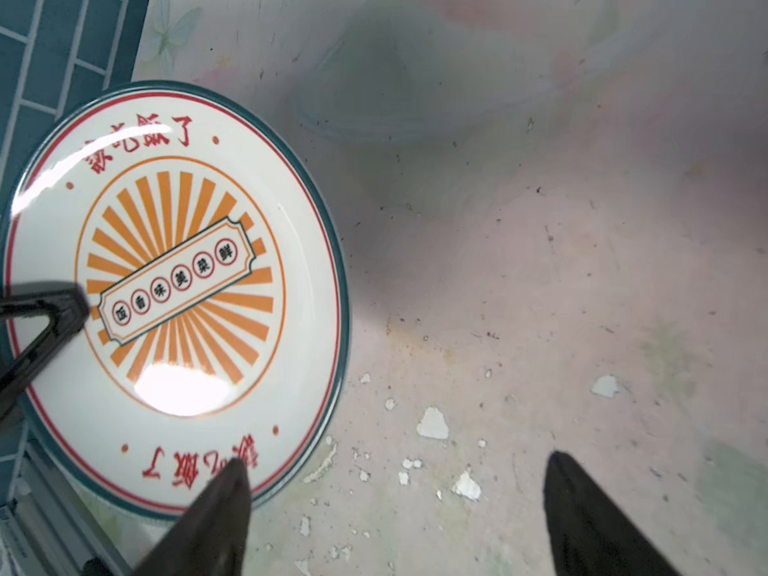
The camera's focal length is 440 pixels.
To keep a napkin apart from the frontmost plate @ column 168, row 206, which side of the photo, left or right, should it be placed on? Right.
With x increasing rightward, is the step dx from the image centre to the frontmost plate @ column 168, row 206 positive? No.
